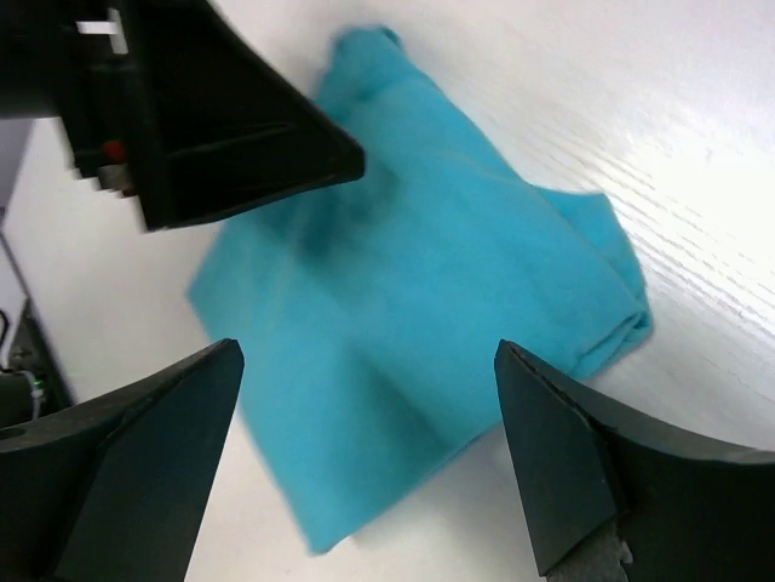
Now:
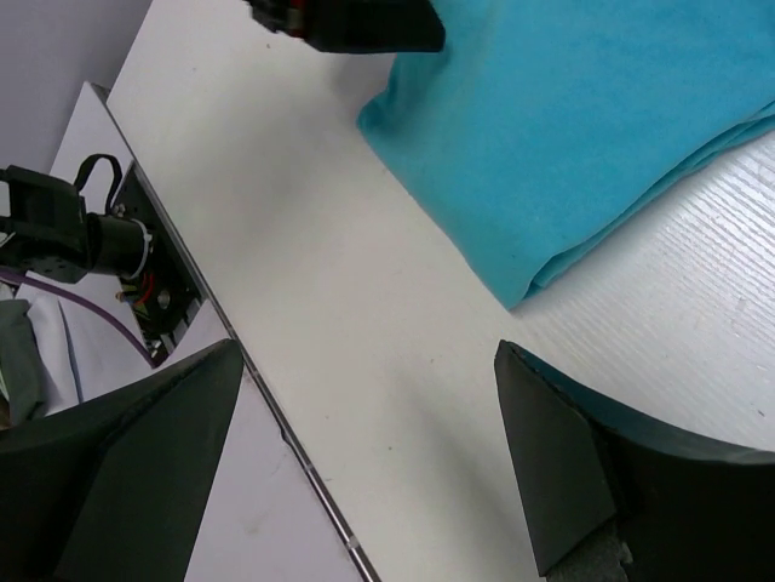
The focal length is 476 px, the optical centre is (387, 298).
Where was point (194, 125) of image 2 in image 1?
[76, 271]
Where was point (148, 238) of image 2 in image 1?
[38, 394]
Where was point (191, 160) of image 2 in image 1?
[76, 308]
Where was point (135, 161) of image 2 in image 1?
[28, 299]
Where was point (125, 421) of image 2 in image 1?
on the gripper
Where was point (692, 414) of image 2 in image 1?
out of view
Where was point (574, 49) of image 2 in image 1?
[375, 281]
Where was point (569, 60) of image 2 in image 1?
[370, 294]
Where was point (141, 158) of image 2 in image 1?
[34, 295]
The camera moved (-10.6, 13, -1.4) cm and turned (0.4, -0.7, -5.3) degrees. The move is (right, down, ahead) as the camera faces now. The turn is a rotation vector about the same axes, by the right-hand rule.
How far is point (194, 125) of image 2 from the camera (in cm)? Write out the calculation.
Match in image 1: (76, 271)
Lens distortion: small
With the camera's turn undone = (76, 271) rotated by (-0.4, 0.7, 5.3) degrees = (88, 246)
Shift in y = 246 - 125 = 121 px
Pixels from centre = 246 - 298 = -52 px
Depth = (focal length * move down - pixels from centre * move ahead) / shift = (476 * 13 - (-52) * (-1.4)) / 121 = (6188 - 72.8) / 121 = 6115.2 / 121 = 50.5 cm
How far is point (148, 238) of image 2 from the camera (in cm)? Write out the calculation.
Match in image 1: (38, 394)
Lens distortion: small
With the camera's turn undone = (38, 394) rotated by (-0.4, 0.7, 5.3) degrees = (39, 364)
Shift in y = 364 - 238 = 126 px
Pixels from centre = 364 - 298 = 66 px
Depth = (focal length * move down - pixels from centre * move ahead) / shift = (476 * 13 - 66 * (-1.4)) / 126 = (6188 - (-92.4)) / 126 = 6280.4 / 126 = 49.8 cm
